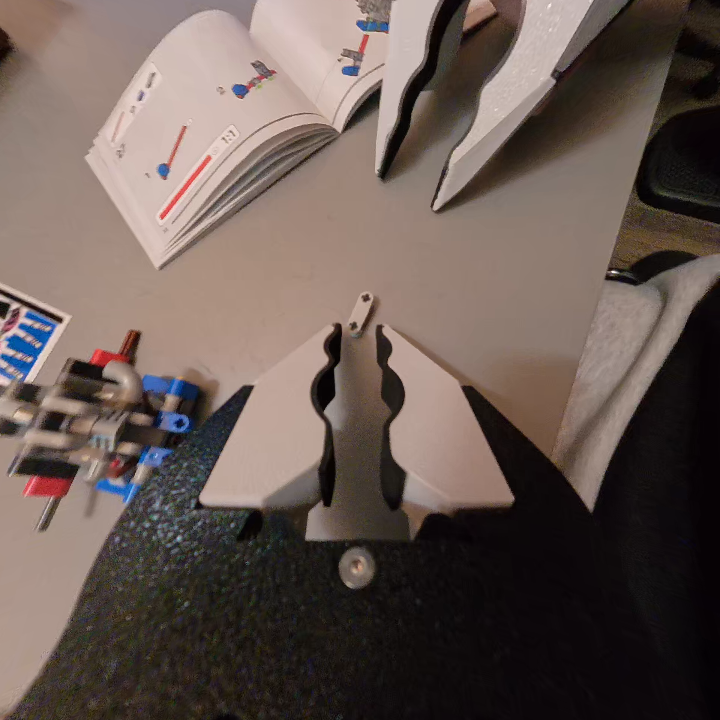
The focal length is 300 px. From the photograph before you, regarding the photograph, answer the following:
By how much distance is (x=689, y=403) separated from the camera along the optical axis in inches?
6.11

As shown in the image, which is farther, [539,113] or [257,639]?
[539,113]

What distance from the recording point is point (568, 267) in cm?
15.5

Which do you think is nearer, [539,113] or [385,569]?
[385,569]

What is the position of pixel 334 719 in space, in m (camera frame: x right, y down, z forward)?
(-0.003, 0.043, 0.036)

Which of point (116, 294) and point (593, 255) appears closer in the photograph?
point (593, 255)

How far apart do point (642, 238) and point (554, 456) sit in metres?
1.098

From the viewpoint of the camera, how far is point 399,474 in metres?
0.071

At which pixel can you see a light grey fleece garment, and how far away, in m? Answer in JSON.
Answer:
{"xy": [623, 350], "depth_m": 0.200}

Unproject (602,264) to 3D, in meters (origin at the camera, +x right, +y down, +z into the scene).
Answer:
(0.123, -0.048, 0.153)

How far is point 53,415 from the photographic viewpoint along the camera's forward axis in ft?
0.359

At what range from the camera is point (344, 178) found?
0.178m

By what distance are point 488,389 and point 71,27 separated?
388 mm

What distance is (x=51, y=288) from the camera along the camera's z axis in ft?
0.607

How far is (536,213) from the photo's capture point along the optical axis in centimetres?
16.2

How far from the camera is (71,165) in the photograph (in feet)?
0.659

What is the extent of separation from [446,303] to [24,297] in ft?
0.831

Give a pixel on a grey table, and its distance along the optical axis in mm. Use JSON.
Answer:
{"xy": [272, 280], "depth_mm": 171}

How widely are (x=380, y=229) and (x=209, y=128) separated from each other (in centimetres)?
11.1
